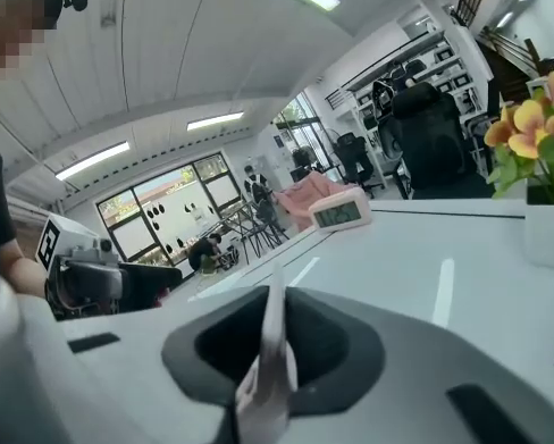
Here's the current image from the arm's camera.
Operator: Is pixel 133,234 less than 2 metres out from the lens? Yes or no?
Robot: No.
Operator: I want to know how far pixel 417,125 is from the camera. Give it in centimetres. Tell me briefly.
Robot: The camera is separated from pixel 417,125 by 85.0 centimetres.
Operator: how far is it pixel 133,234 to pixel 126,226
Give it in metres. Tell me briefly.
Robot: The direct distance between pixel 133,234 and pixel 126,226 works out to 0.247 metres.
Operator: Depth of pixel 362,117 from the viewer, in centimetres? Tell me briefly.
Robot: Pixel 362,117 is at a depth of 239.4 centimetres.
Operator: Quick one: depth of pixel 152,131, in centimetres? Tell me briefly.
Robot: From where the picture was taken, pixel 152,131 is about 244.3 centimetres away.
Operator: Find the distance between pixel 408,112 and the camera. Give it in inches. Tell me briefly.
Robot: The depth of pixel 408,112 is 33.7 inches.
